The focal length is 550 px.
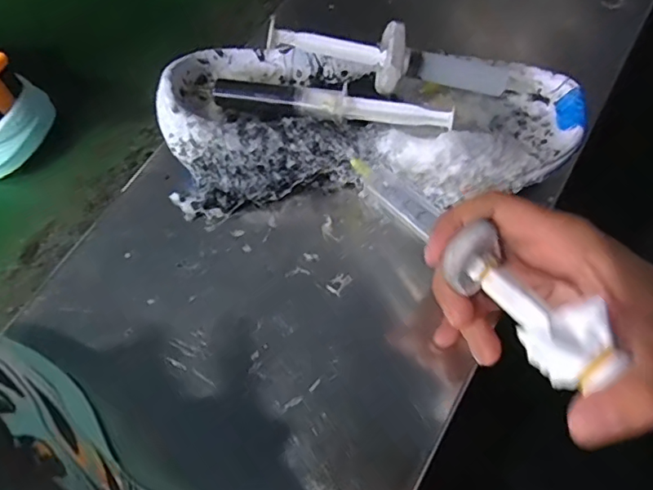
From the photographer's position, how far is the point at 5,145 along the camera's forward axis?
1.166 ft

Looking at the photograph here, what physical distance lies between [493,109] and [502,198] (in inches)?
4.78

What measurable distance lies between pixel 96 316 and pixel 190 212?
0.263ft

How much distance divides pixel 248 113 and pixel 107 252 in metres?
0.12

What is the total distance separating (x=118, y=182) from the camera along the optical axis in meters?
0.37

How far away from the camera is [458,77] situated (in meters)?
0.33

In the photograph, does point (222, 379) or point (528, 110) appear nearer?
point (222, 379)

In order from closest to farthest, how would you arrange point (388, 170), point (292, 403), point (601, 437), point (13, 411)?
point (601, 437), point (13, 411), point (292, 403), point (388, 170)

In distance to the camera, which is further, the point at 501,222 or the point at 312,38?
the point at 312,38

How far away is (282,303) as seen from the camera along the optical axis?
1.019 ft

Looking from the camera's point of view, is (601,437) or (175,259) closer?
(601,437)

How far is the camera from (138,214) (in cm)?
33.3

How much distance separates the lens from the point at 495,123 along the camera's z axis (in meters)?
0.34

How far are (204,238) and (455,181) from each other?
15.1cm

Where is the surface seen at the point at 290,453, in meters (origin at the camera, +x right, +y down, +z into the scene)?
(-0.018, 0.107, 0.279)

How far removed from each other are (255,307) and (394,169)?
0.369 ft

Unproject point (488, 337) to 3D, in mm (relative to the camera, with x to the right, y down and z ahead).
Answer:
(78, 45, 264)

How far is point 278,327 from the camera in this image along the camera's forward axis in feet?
1.00

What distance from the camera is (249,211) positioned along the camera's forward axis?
0.34m

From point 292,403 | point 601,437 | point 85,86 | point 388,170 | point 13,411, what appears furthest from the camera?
point 85,86

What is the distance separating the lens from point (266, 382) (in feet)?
0.96

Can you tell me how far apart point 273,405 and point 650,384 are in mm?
175

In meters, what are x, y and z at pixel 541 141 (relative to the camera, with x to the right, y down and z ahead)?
(0.126, -0.061, 0.321)
